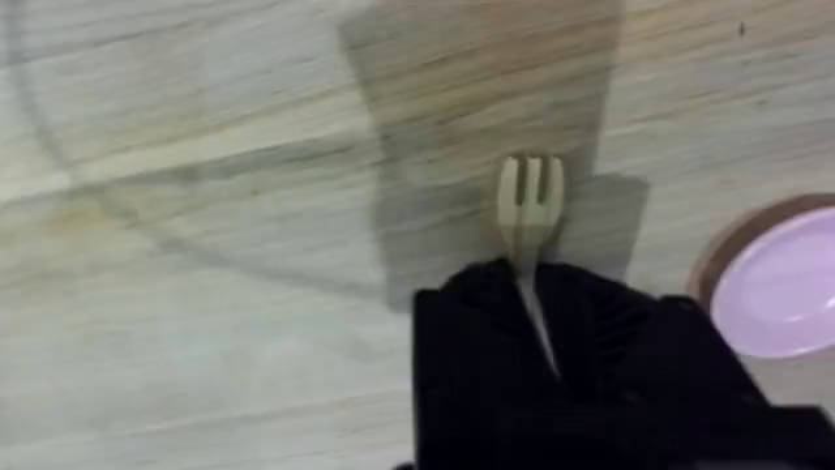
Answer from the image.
the tines near <530, 197> width, estimated - 3 cm
depth reading for the pink plate near <780, 280> - 21 cm
the tines near <530, 197> distance from viewpoint - 19 cm
